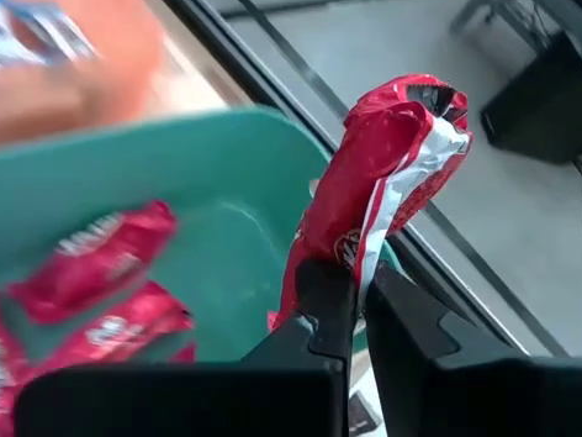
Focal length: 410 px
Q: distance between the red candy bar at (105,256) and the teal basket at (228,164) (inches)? about 3.3 inches
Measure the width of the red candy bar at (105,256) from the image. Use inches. about 1.3 inches
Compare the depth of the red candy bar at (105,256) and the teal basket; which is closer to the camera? the red candy bar
